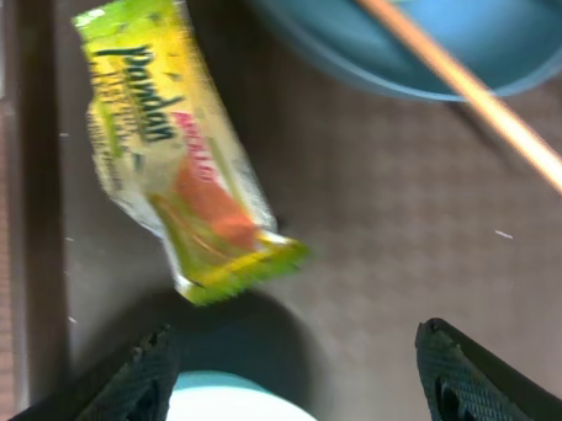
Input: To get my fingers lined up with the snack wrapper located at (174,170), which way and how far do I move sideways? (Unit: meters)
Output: Left 0.050m.
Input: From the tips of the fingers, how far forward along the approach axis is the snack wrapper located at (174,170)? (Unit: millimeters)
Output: 87mm.
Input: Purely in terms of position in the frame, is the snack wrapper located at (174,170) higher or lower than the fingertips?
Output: Higher.
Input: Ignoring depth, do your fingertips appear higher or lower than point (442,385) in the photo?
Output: Higher.
